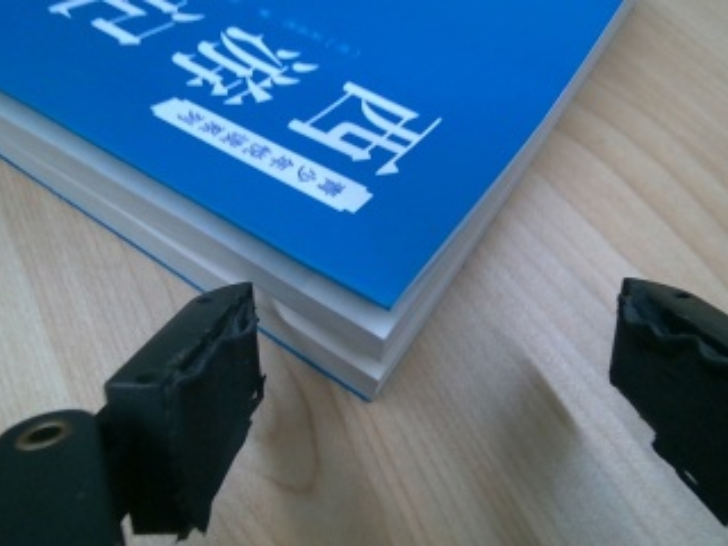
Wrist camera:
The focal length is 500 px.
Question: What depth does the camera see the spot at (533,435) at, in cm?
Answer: approx. 11.0 cm

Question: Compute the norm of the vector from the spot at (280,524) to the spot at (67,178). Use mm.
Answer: approx. 94 mm

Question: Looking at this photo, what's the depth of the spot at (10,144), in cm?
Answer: approx. 12.7 cm

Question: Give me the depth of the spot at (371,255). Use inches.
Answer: approx. 3.3 in

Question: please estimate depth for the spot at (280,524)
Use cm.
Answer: approx. 10.2 cm

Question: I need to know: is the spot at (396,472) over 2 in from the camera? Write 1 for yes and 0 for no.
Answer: 1

